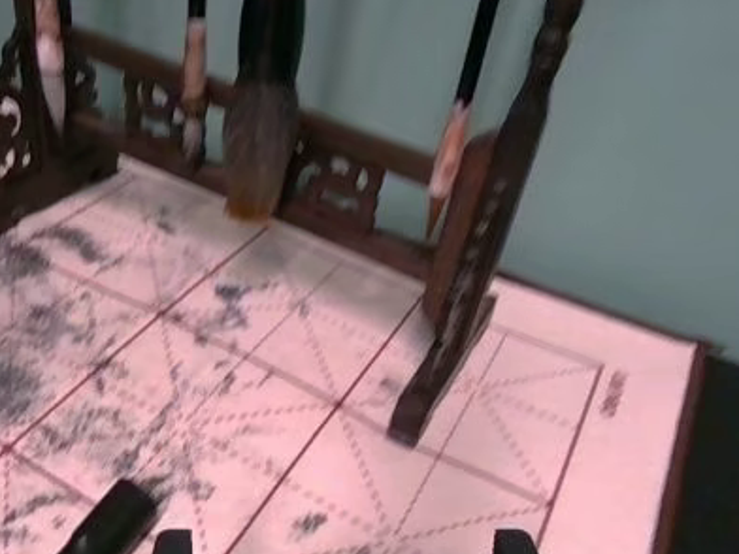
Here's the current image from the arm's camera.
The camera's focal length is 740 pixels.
The image puts the spot at pixel x=645, y=281 at a depth of forty-two centimetres.
The depth of the spot at pixel x=310, y=19 exceeds that of the spot at pixel x=721, y=106 by six centimetres.
Measured from the camera, the spot at pixel x=423, y=242 is thirty-four centimetres away.
